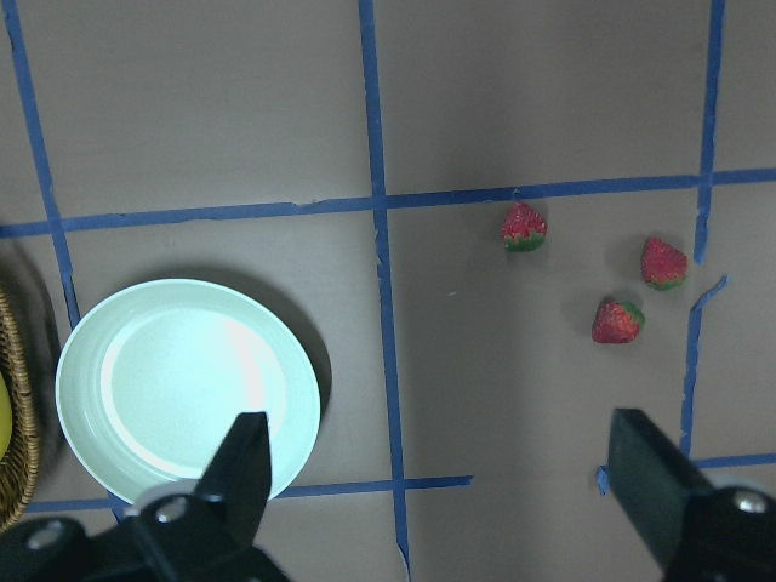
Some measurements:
depth to the red strawberry at (524,229): 38.9 centimeters
the red strawberry at (524,229) aperture needed: 2.9 centimeters
